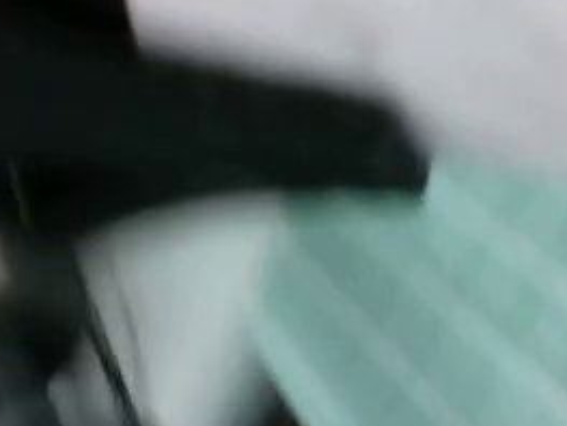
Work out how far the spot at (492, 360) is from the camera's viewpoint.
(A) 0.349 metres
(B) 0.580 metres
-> (B)
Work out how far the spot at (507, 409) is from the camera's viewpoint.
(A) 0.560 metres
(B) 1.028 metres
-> (A)
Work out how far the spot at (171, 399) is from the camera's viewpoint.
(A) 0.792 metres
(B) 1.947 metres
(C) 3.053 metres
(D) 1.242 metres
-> (A)
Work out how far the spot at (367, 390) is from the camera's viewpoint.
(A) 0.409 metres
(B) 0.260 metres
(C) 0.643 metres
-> (C)
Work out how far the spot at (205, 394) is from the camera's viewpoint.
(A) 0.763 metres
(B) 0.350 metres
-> (A)
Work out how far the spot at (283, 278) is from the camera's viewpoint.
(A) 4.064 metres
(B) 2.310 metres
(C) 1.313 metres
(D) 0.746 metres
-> (D)
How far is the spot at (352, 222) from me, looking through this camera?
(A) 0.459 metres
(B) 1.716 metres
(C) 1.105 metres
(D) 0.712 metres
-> (D)
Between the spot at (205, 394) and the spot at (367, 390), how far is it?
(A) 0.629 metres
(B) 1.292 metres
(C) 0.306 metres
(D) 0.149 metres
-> (D)
